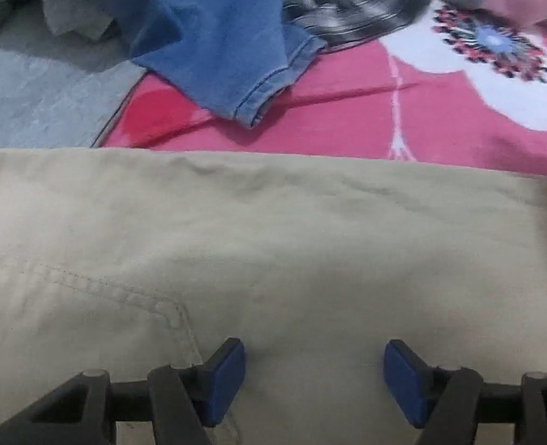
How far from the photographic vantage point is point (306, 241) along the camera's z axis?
6.81 inches

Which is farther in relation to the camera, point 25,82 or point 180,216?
point 25,82

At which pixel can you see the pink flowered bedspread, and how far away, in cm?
(444, 120), 24.5 cm

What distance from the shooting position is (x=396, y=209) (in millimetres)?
189

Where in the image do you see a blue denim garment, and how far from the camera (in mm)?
(203, 18), 277 mm

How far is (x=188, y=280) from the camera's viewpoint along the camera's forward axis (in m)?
0.156

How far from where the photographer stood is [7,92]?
0.213 m

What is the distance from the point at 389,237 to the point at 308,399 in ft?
0.270

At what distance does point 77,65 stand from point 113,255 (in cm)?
16.1

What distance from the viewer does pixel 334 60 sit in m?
0.270

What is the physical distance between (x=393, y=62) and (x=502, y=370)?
0.227m

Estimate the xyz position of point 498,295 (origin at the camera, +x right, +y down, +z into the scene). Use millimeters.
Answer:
(106, 33, 166)

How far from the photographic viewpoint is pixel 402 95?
255 millimetres

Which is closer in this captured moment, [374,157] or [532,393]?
[532,393]

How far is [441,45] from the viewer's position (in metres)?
0.297

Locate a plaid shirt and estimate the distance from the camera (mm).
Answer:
(343, 1), 311 mm

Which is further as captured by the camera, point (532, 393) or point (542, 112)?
point (542, 112)

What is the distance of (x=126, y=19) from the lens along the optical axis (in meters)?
0.235

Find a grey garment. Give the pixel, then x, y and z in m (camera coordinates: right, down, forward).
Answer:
(4, 97), at (-0.179, -0.085, 0.212)

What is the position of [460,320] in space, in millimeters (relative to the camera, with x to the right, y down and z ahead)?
(81, 42, 158)

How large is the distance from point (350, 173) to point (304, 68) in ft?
0.333
